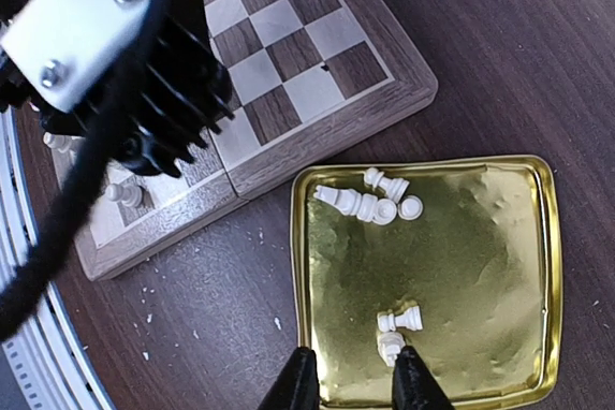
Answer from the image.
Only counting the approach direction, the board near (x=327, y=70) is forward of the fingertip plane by 168 millimeters.
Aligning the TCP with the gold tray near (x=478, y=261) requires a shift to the right.
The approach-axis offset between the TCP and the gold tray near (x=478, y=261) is 121 millimeters.
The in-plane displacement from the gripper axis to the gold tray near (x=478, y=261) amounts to 84 millimeters right and 62 millimeters down.
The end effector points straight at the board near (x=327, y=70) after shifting 16 millimeters left and 53 millimeters up.
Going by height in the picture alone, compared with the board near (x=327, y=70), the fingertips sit lower.
